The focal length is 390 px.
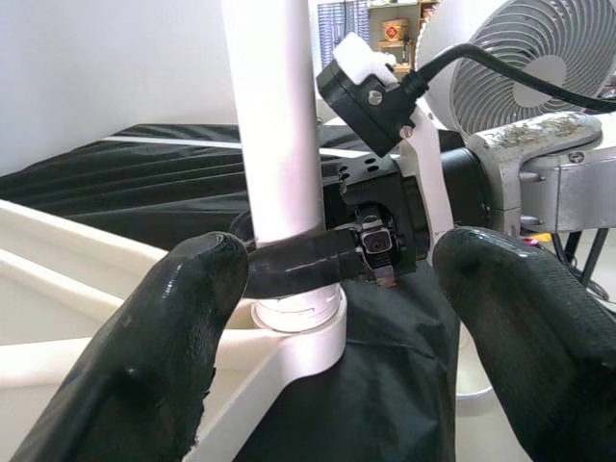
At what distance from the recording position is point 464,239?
0.09 metres

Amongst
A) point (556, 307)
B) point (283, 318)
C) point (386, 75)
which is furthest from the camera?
point (283, 318)

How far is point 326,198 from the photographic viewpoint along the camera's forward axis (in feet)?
0.66

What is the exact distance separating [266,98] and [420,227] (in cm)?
8.7

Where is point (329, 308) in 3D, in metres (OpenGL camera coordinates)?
(0.010, -0.043, -0.221)

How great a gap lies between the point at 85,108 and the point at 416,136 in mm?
866

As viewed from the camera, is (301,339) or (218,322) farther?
(301,339)

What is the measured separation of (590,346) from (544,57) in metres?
0.54

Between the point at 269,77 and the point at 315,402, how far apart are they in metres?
0.18

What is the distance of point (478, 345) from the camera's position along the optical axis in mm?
82

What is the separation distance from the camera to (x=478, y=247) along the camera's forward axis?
8.3 centimetres

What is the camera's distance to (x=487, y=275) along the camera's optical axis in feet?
0.26

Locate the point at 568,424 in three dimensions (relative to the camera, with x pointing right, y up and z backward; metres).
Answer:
(0.040, -0.030, -0.061)

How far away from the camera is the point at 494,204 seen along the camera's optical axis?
7.22 inches

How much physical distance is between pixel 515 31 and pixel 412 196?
0.41 m

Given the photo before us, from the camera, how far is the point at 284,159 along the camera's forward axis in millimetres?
171

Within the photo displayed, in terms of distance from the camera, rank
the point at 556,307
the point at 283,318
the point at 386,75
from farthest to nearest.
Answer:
1. the point at 283,318
2. the point at 386,75
3. the point at 556,307

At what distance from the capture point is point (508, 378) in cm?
7.2

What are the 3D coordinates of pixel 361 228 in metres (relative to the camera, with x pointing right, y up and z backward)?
(0.022, 0.001, -0.177)

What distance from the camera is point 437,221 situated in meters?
0.17

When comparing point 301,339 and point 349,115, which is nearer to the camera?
point 349,115

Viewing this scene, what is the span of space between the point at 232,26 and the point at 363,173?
0.08 meters

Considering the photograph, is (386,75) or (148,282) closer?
(148,282)
